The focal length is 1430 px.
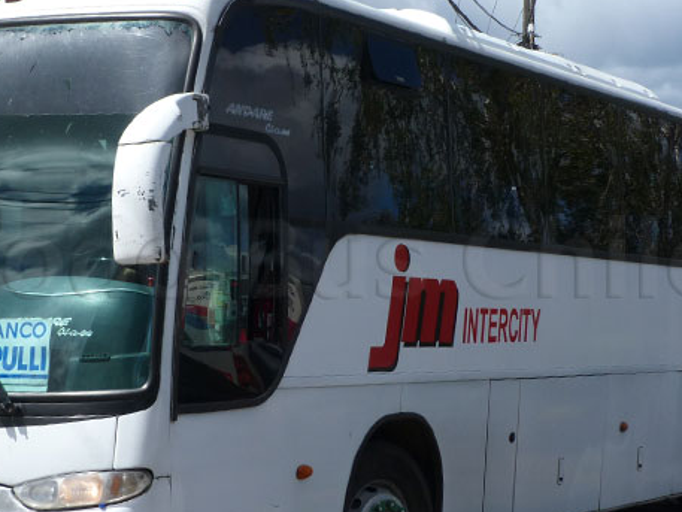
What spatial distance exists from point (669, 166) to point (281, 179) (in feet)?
19.0

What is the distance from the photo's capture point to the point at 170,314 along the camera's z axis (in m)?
6.34

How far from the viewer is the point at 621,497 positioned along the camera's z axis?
11.1 meters

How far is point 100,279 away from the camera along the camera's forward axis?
20.7 feet

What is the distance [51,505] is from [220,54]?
2.26 meters

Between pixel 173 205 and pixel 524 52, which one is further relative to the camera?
pixel 524 52

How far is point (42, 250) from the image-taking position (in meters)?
6.39

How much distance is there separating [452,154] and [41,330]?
3.47m

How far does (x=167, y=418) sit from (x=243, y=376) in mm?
659

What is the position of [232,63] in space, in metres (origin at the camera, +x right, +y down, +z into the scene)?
(-0.53, -0.94, 6.94)

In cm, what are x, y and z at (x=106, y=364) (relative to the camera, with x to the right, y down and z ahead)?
(-103, 48, 623)

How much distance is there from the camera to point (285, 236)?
7206mm

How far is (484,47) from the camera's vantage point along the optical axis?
373 inches

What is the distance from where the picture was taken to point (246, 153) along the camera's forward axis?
7.01m

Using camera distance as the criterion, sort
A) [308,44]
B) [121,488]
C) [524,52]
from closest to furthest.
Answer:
[121,488] < [308,44] < [524,52]

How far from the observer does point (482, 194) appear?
9208 mm

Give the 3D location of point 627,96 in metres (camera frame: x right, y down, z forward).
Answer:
(2.28, -1.28, 11.55)

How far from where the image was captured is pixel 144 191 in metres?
5.55

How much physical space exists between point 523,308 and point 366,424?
2.13 meters

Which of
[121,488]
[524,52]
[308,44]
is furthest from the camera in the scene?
[524,52]

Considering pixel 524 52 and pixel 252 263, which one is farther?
pixel 524 52

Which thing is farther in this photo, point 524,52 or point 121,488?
point 524,52

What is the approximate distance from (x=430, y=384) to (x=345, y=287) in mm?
1121
